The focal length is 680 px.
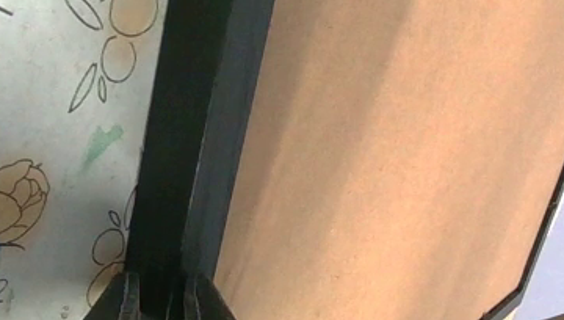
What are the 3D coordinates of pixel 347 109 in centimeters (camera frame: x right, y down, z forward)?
(1.8, -1.5, 20.5)

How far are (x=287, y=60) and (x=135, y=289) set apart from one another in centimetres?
7.2

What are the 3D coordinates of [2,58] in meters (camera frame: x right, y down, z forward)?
(-0.046, -0.017, 0.105)

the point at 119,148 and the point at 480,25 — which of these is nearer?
the point at 119,148

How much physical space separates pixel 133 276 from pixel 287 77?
65 millimetres

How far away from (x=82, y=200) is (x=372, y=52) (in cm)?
10.8

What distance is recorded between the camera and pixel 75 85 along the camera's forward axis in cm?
12.0

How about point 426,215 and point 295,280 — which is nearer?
point 295,280

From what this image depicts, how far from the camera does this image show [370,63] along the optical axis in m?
0.209

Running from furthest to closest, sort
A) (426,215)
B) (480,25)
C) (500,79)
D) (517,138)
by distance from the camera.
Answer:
(517,138) → (500,79) → (426,215) → (480,25)

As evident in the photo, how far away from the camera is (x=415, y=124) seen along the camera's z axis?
10.10 inches

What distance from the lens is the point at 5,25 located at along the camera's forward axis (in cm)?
10.4

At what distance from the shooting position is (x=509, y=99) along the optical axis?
0.352 m

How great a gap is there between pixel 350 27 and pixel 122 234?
87 mm

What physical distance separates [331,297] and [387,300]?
0.064 meters

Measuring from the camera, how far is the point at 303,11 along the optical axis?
6.61 inches

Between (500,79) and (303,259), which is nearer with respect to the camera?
(303,259)

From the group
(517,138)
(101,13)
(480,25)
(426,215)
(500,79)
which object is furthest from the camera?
(517,138)

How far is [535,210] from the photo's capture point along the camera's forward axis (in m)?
0.514

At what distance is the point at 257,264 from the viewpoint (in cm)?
19.1

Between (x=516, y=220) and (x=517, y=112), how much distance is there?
0.391 ft

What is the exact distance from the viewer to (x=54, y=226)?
12.6cm

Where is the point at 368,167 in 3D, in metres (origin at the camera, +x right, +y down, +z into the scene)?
(0.028, 0.003, 0.233)
